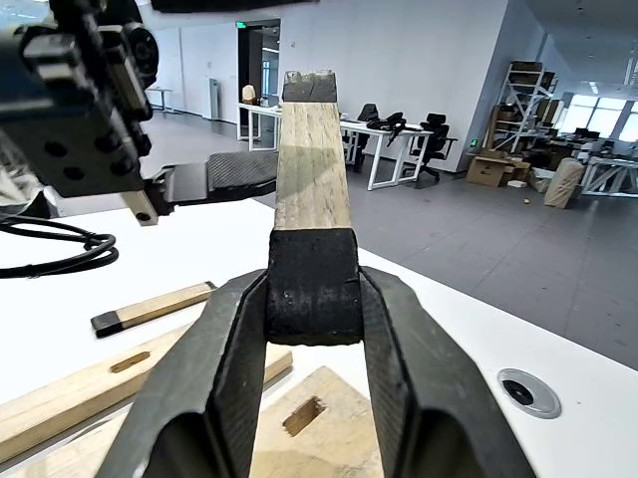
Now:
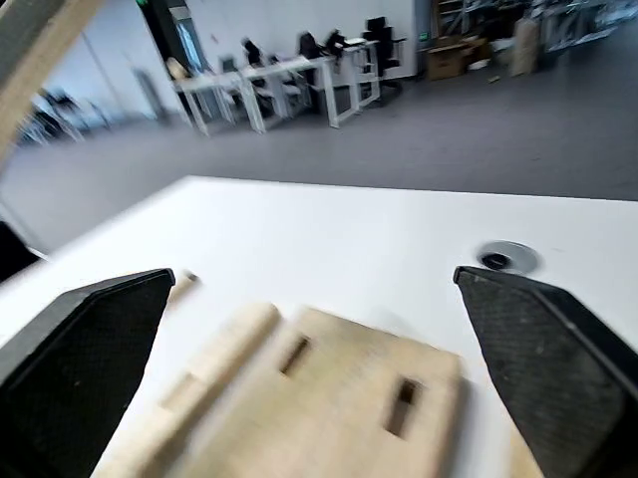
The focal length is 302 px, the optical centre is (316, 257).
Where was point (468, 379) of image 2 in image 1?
out of view
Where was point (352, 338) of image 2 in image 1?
[368, 425]
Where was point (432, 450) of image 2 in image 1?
out of view
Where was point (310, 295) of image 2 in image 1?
[327, 357]
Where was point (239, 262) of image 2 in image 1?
hidden
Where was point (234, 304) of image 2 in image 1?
hidden
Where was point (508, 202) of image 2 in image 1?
[537, 334]
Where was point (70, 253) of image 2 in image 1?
[101, 222]
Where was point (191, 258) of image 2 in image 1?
[218, 272]
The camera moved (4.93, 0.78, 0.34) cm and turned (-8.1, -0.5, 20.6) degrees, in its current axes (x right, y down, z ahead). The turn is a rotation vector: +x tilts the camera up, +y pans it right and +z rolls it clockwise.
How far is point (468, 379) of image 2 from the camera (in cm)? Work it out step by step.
In image 1: out of view, so can't triangulate
Depth ≈ 21.9 cm
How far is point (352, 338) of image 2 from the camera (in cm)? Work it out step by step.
In image 1: (368, 425)
Lens distortion: small
With the camera's turn undone = (368, 425) rotated by (8.1, 0.5, -20.6) degrees = (413, 347)
Disparity in x = 413 - 352 = 61 px
Pixels from centre = 413 - 316 = 97 px
Depth = (focal length · move right - pixels from centre · move ahead) / disparity = (302 · 4.93 - 97 · 0.34) / 61 = (1488.86 - 32.98) / 61 = 1455.88 / 61 = 23.9 cm
